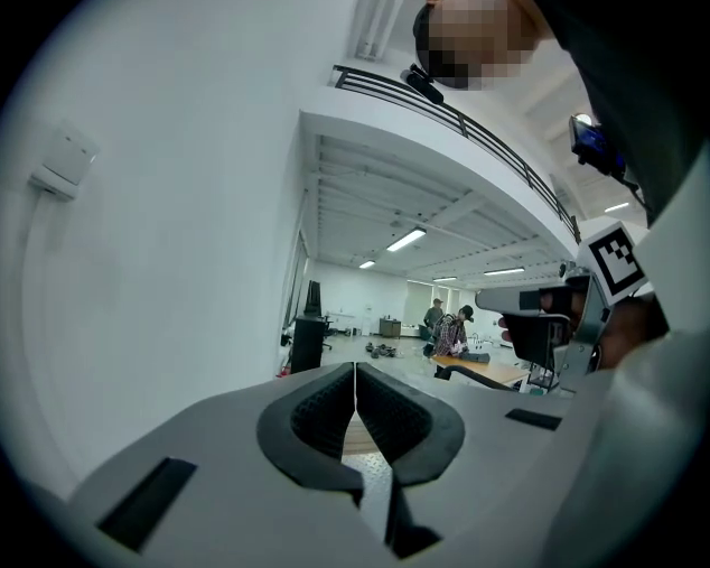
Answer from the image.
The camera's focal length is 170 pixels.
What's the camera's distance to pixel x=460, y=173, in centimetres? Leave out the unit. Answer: 120
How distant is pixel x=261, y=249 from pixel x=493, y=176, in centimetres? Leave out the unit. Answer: 209
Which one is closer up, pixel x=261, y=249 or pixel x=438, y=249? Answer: pixel x=261, y=249
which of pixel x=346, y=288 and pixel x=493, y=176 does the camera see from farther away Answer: pixel x=346, y=288
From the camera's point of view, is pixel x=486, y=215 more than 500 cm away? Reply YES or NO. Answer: NO
